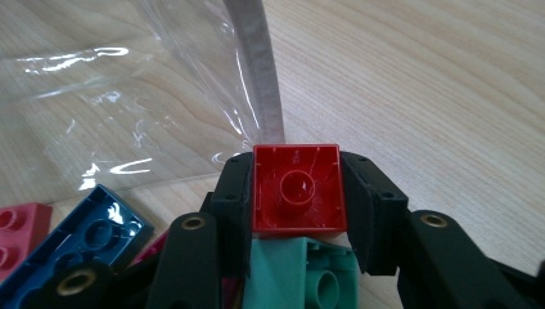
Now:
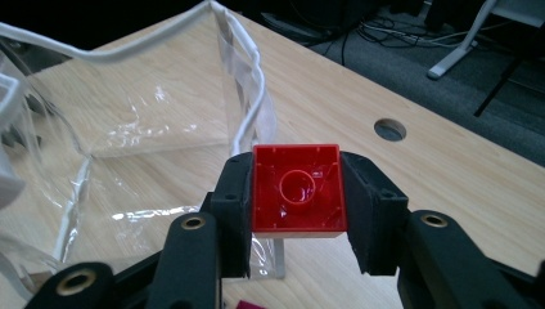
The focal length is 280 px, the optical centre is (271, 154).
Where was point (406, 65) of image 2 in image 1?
out of view
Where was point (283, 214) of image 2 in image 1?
moved
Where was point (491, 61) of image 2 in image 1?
out of view
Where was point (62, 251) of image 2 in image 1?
out of view
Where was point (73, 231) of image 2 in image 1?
out of view
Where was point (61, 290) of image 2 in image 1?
on the gripper
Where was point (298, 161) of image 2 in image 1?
moved
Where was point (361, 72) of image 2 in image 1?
out of view
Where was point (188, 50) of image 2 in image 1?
out of view
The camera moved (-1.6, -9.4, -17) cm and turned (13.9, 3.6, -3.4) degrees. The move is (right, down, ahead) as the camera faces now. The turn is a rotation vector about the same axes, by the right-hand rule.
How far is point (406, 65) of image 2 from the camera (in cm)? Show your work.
Same point in image 1: out of view, so can't triangulate
Depth ≈ 161.8 cm
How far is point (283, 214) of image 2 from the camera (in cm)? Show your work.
Same point in image 1: it moved, so can't triangulate
Depth ≈ 9.7 cm
